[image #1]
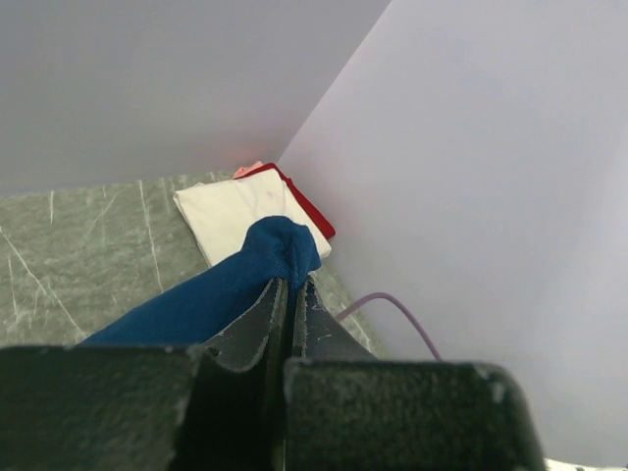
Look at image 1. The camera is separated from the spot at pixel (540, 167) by 23.6 inches.
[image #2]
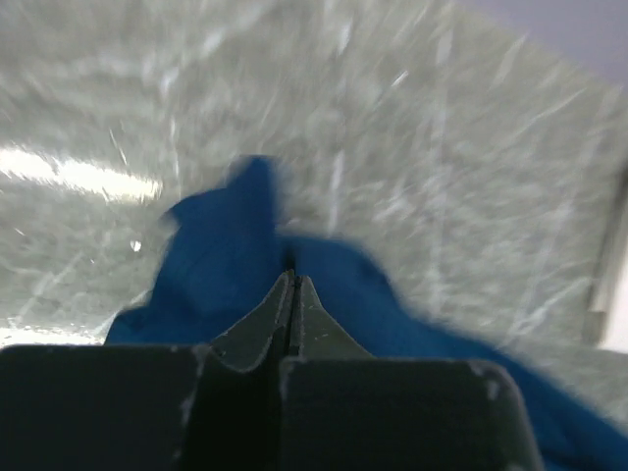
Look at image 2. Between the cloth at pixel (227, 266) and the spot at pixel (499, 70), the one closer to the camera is the cloth at pixel (227, 266).
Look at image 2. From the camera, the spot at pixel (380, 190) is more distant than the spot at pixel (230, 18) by 2.2 inches.
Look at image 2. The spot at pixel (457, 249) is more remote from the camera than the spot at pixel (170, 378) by 13.3 inches.
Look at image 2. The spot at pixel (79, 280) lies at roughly 10.2 inches from the camera.
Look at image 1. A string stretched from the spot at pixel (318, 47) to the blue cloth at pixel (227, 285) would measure 26.2 inches.
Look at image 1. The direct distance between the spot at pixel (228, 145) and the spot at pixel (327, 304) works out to 15.7 inches.
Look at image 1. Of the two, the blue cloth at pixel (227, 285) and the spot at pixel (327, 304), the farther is the spot at pixel (327, 304).
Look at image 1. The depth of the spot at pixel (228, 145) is 31.8 inches.
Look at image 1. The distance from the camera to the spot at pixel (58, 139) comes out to 21.8 inches.
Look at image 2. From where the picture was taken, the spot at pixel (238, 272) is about 11.2 inches away.
